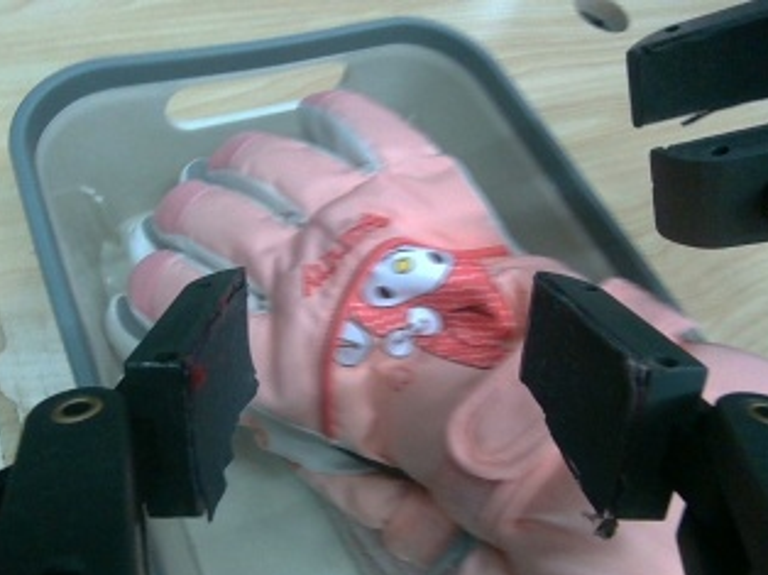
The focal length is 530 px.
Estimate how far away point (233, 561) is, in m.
0.198
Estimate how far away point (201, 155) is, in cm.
24.3
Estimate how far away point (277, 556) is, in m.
0.204
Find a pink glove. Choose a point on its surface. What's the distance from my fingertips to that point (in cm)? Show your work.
Where the fingertips would meet: pixel (385, 329), depth ~ 11.4 cm
Pink glove: pixel (348, 214), depth ~ 15.0 cm
Ahead = object depth - fingertip depth = 15.0 - 11.4 = 3.6 cm
Right of the fingertips ~ -0.7 cm
Down from the fingertips ~ -3.0 cm
Straight-line distance = sqrt(ahead**2 + right**2 + down**2) = sqrt(3.6**2 + (-0.7)**2 + (-3.0)**2) = 4.7 cm
